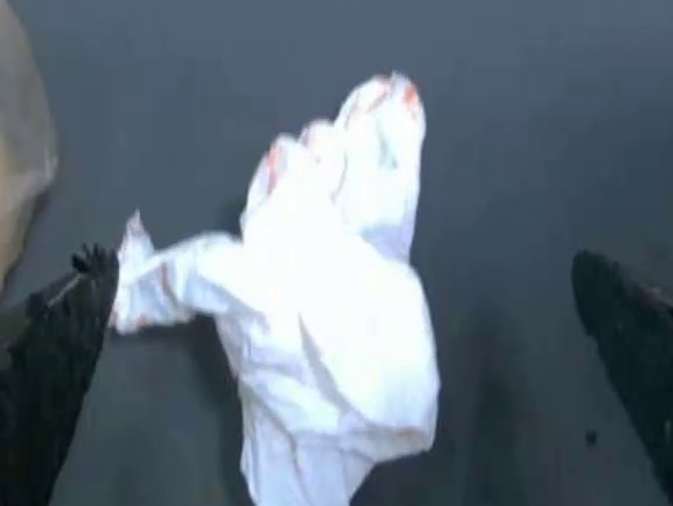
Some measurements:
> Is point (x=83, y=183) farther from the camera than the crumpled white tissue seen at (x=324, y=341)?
yes
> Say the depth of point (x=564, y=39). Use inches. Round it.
I'd say 8 in.
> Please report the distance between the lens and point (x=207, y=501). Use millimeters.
I'd estimate 113 mm.
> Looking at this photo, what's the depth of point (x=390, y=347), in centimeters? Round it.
Around 10 cm.
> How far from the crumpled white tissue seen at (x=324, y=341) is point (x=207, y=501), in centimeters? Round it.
approx 4 cm
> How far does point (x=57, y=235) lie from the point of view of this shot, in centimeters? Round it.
Roughly 14 cm.
